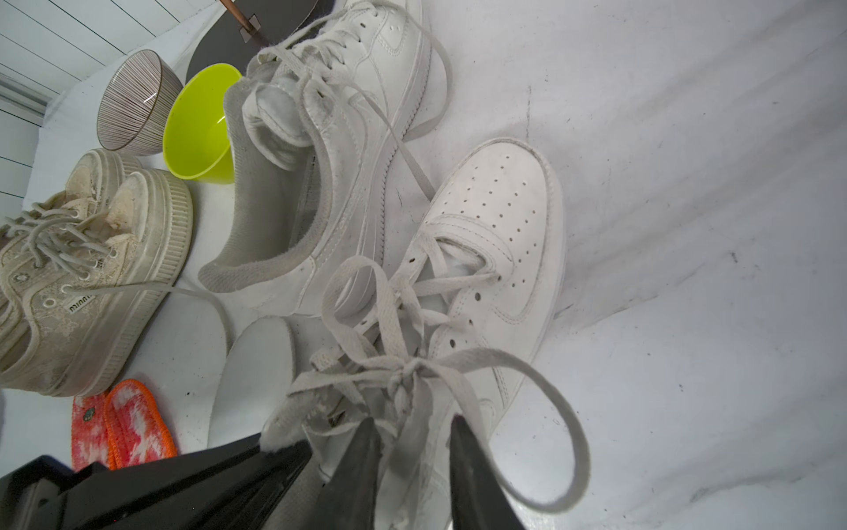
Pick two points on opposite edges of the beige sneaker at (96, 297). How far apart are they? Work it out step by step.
Physical size ≈ 18.3 cm
Edge pixels: (96, 213), (96, 393)
Size in pixels = 393 - 213 = 180 px
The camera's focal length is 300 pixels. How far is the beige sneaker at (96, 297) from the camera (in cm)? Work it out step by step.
Distance from the camera = focal length * physical size / size in pixels = 300 * 18.3 / 180 = 30.5 cm
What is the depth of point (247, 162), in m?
0.196
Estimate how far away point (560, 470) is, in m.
0.180
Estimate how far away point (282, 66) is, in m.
0.171
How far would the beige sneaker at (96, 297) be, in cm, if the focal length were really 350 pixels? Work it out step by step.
Distance from the camera = focal length * physical size / size in pixels = 350 * 18.3 / 180 = 35.6 cm
